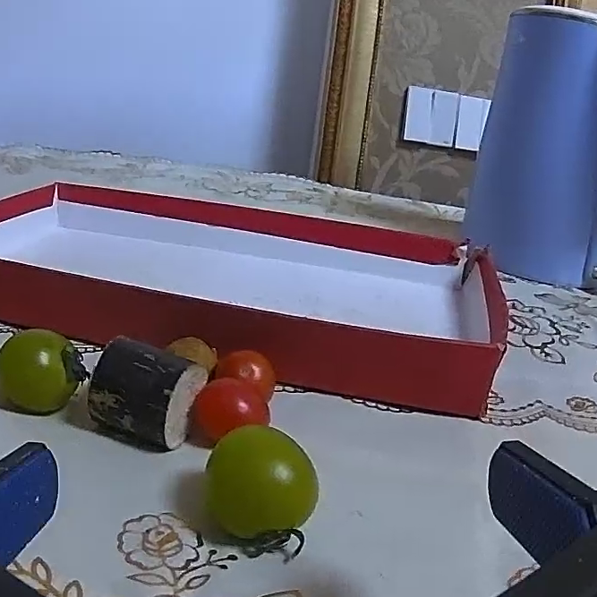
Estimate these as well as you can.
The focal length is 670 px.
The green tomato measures 3.4 centimetres across.
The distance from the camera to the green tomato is 18.7 centimetres.
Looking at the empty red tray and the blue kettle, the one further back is the blue kettle.
